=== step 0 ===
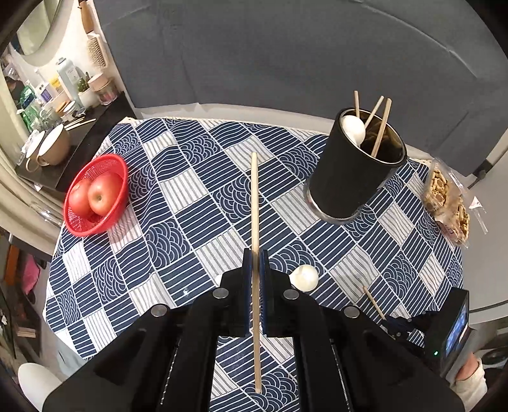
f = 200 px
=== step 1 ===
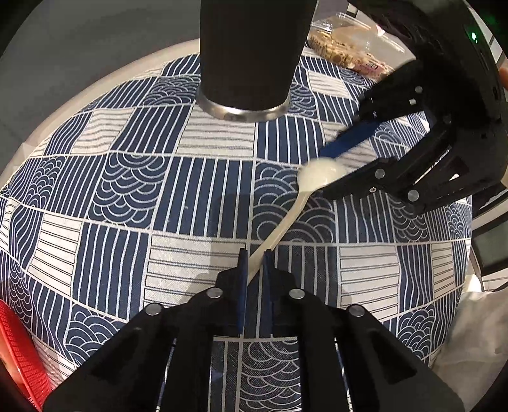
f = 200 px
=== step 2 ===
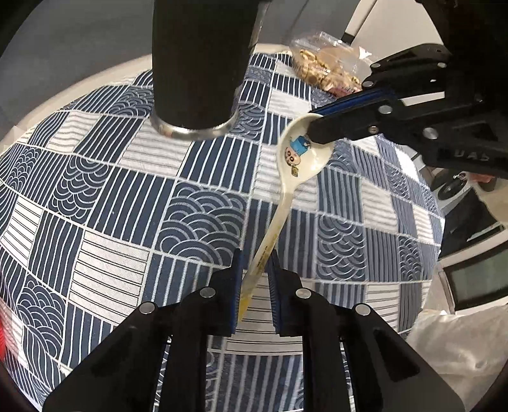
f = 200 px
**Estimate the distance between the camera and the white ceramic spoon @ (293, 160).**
Approximately 12.0cm

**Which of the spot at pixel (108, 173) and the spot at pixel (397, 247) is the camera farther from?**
The spot at pixel (397, 247)

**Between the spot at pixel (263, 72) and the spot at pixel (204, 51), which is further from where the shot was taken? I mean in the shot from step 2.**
The spot at pixel (263, 72)

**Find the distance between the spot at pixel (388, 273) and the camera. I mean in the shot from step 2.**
Approximately 20.4cm

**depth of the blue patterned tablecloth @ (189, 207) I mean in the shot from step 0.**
Approximately 33.2cm

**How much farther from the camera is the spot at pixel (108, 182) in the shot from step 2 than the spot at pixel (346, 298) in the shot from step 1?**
2.4cm

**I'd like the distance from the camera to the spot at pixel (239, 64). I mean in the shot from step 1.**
Approximately 14.0cm

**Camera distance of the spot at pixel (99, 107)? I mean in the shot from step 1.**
Approximately 18.4cm

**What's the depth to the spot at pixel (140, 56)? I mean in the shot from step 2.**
Approximately 25.1cm

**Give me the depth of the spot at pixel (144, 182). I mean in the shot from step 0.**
Approximately 35.4cm

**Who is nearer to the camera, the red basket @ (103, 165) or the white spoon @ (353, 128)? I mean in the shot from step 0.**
The white spoon

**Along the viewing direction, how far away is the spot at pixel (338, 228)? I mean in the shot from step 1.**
Approximately 16.0cm

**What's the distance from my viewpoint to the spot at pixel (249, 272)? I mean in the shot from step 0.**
Approximately 9.3cm

